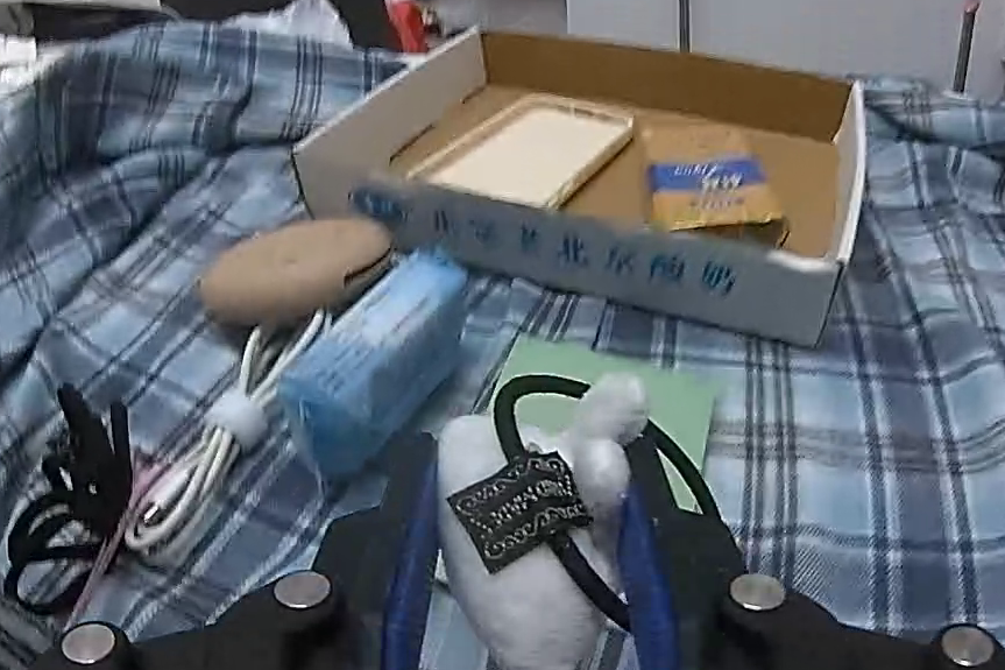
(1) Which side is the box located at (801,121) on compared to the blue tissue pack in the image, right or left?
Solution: right
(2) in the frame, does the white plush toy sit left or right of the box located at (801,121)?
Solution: left
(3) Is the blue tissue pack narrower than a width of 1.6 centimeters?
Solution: no
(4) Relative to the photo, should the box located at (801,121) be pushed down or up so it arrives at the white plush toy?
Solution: down
